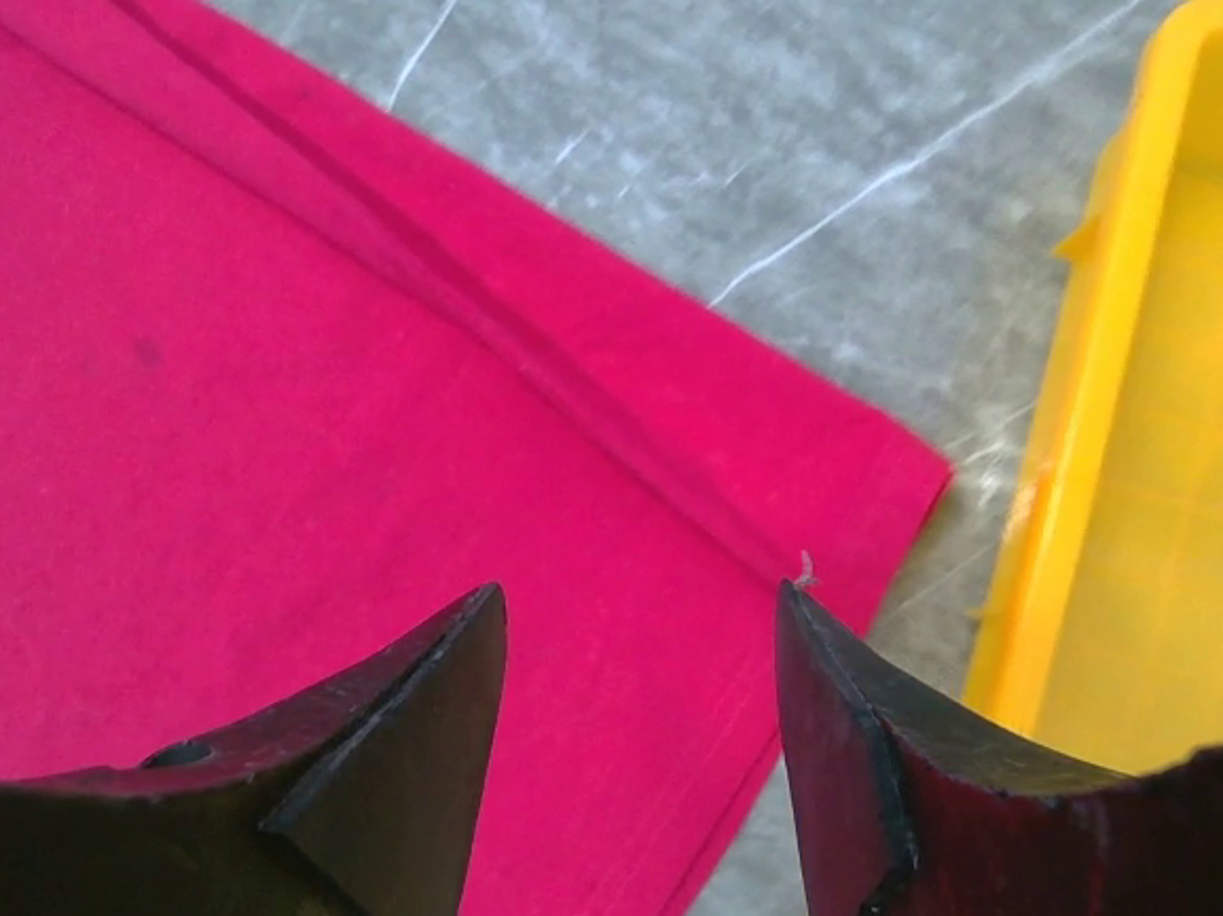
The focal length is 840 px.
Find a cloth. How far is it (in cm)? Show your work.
Pixel: (307, 381)
Edges: (159, 745), (497, 183)
Span in the image = sqrt((497 - 159)^2 + (745 - 183)^2) = 656 px
Real span ≈ 22.1 cm
Distance = focal length * real span / span in the image = 840 * 22.1 / 656 = 28.3 cm
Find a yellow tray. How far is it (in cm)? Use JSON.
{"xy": [1154, 614], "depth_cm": 27.8}
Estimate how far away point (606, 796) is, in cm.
27.5
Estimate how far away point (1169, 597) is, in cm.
27.9
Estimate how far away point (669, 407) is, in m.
0.28
